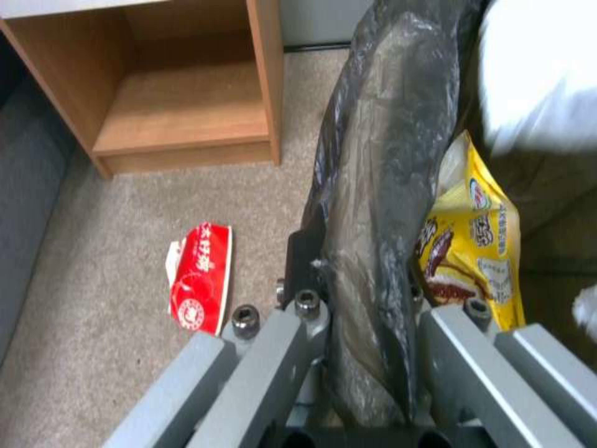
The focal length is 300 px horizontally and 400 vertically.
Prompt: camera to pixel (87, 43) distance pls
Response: 64.2 centimetres.

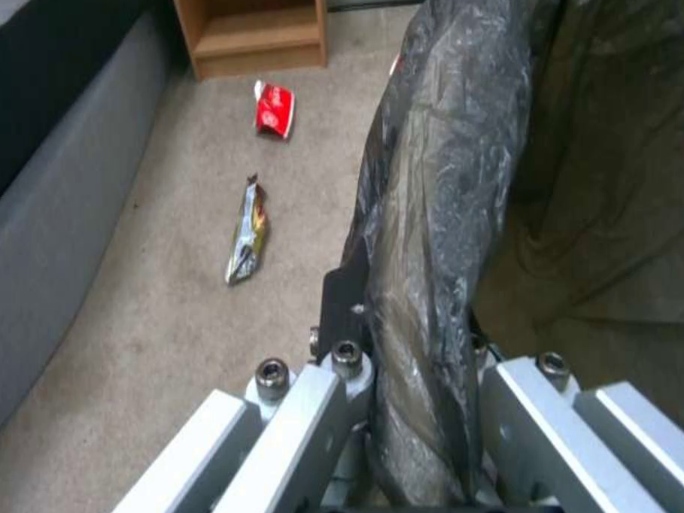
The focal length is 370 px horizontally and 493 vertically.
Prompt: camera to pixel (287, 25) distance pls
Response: 116.8 centimetres.

